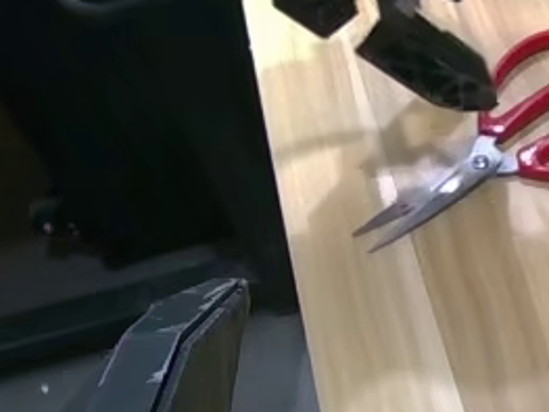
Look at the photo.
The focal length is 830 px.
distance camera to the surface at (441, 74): 345 millimetres.
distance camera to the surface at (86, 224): 1124 millimetres.
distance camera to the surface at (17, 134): 1473 millimetres.
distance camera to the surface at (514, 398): 303 millimetres.
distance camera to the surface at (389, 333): 335 millimetres.
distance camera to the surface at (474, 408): 304 millimetres.
